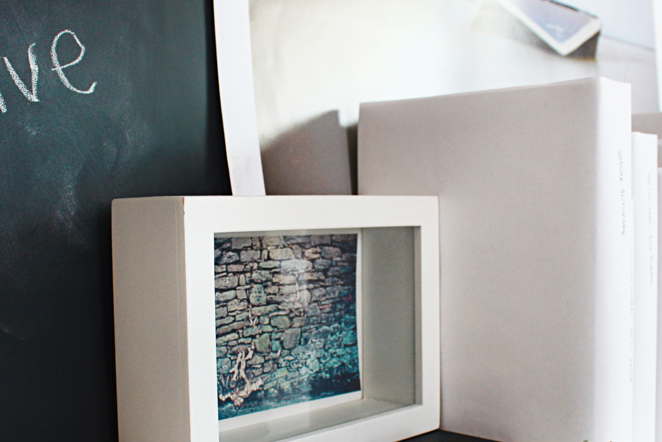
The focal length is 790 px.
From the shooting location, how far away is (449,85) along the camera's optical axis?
3.02 ft

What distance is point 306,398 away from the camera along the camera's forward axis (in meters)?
0.63

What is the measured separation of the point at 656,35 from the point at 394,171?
78 centimetres

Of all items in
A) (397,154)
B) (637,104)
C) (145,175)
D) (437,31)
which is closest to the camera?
(145,175)

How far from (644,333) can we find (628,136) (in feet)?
0.55

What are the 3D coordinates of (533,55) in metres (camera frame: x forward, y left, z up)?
(1.06, -0.26, 0.21)

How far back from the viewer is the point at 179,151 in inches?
25.3

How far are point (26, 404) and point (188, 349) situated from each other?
0.13m

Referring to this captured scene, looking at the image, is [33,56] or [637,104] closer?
[33,56]

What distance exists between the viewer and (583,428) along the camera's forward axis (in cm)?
63

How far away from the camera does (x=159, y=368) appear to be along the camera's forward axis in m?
0.53

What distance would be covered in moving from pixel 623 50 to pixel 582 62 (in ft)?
0.41

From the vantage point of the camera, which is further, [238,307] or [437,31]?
[437,31]

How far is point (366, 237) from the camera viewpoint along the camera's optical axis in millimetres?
674

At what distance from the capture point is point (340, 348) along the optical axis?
662 mm

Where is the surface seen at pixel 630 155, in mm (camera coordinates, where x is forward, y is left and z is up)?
(658, -242, 52)

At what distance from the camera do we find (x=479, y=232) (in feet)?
2.25

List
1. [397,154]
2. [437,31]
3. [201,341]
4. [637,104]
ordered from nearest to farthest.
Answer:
[201,341] < [397,154] < [437,31] < [637,104]

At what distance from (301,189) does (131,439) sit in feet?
0.91

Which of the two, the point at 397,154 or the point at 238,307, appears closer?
the point at 238,307

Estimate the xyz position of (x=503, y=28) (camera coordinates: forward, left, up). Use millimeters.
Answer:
(1009, -213, 236)

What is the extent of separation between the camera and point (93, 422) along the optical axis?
575mm

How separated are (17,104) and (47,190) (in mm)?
62
